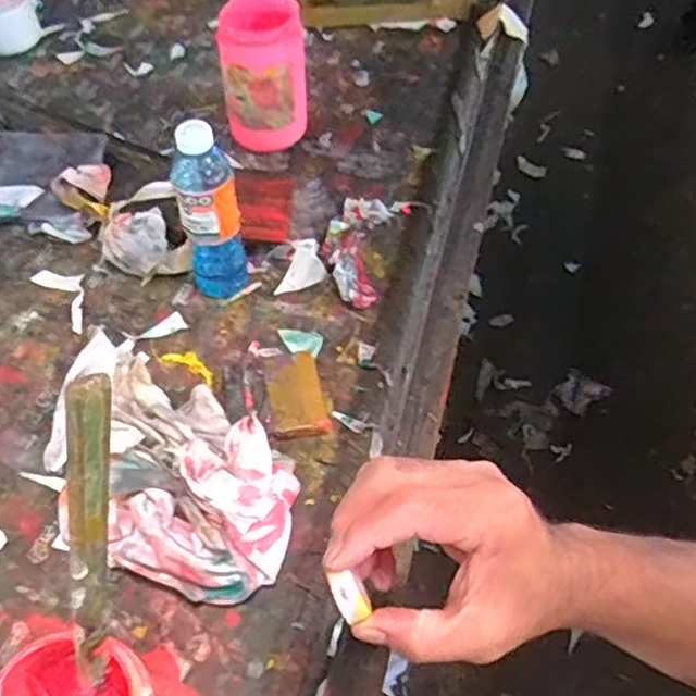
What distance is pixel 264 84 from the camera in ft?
2.657

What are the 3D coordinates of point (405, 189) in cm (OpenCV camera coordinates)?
(6.5, -18.4, 84.7)

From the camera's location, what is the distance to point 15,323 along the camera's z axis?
717 millimetres

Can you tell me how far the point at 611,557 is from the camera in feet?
1.255

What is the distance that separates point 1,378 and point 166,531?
10.37 inches

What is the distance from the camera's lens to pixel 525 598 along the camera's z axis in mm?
335

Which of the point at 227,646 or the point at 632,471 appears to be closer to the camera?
the point at 227,646

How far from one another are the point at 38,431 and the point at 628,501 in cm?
157.0

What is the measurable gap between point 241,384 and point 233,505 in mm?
130

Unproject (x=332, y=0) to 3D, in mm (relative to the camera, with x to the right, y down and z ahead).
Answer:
(-25, -495, 1046)

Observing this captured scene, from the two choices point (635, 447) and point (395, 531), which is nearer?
point (395, 531)

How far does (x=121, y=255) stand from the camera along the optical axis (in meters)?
0.734

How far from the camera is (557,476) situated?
6.019 feet

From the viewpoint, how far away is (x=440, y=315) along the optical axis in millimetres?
726

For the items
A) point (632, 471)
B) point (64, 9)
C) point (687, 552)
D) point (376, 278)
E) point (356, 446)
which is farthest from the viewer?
point (632, 471)

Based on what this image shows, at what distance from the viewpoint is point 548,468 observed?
1.838m

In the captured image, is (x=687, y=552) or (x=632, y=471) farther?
(x=632, y=471)

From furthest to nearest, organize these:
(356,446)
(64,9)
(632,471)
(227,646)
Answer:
(632,471)
(64,9)
(356,446)
(227,646)

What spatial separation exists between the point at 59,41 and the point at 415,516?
102.8 cm

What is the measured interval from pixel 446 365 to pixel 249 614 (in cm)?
30.4

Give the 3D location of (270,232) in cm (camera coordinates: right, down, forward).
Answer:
(-8.4, -12.2, 75.1)

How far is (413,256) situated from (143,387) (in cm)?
34.0

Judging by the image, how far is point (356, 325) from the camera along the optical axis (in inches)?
28.49
